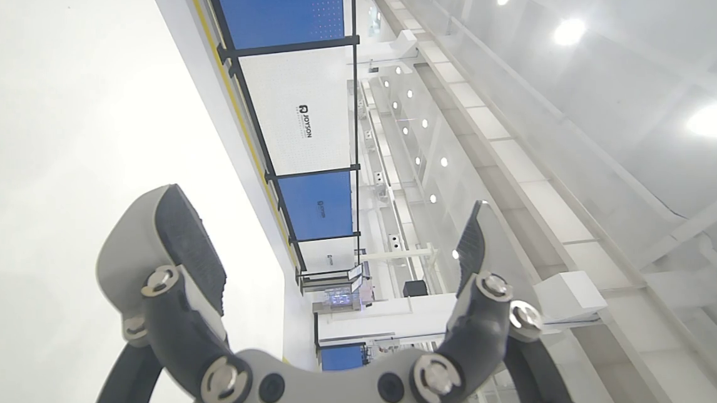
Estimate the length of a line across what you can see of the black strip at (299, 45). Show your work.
True size ≈ 99.5 cm
Opposite edges: (226, 54), (359, 39)
Size in pixels = √((359 − 226)² + (54 − 39)²) = 134 px
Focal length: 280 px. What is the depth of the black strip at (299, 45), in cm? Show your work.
Depth = focal length × true size ÷ size in pixels = 280 × 99.5 ÷ 134 = 207.9 cm
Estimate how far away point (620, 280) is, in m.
2.724
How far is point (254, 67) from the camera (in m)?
2.170
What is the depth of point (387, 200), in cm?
582.7
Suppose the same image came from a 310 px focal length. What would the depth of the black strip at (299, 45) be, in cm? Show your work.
Depth = focal length × true size ÷ size in pixels = 310 × 99.5 ÷ 134 = 230.2 cm
